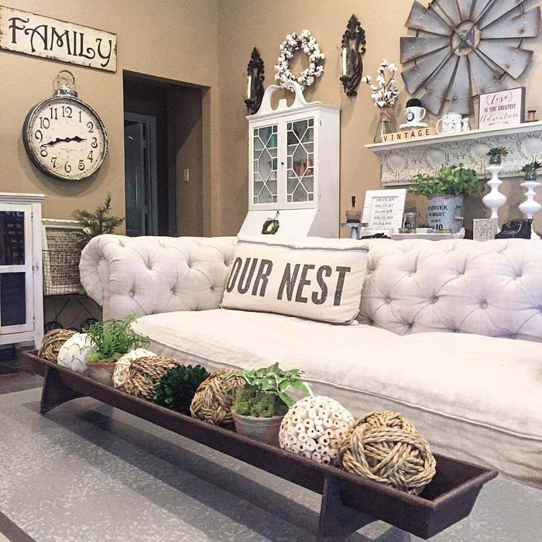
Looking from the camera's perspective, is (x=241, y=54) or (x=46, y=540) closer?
(x=46, y=540)

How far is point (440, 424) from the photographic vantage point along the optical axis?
4.37 ft

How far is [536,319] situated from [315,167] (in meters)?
2.56

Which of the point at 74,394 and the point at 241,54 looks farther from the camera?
the point at 241,54

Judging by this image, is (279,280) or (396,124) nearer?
(279,280)

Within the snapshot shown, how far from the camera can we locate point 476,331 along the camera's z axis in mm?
1965

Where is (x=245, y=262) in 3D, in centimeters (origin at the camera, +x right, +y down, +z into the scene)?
(-11, -3, 248)

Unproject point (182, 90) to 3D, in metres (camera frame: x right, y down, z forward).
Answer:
(-0.86, -1.74, 5.68)

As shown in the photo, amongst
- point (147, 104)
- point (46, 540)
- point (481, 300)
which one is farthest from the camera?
point (147, 104)

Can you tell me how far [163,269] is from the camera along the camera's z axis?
248 cm

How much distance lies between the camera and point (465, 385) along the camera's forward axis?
1338mm

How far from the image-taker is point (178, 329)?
6.93ft

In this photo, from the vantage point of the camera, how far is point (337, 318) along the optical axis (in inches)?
84.7

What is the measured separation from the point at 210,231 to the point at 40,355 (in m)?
3.94

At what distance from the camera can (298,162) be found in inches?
169

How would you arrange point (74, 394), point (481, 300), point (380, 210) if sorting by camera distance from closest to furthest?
1. point (74, 394)
2. point (481, 300)
3. point (380, 210)

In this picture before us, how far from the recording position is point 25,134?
4129mm

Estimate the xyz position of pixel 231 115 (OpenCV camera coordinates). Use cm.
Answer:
(-35, -137, 519)

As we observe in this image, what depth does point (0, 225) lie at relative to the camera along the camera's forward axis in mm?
3518

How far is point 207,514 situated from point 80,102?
409cm

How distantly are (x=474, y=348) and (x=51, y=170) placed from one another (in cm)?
349

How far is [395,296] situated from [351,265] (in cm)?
20

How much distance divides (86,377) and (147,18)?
4.20 meters
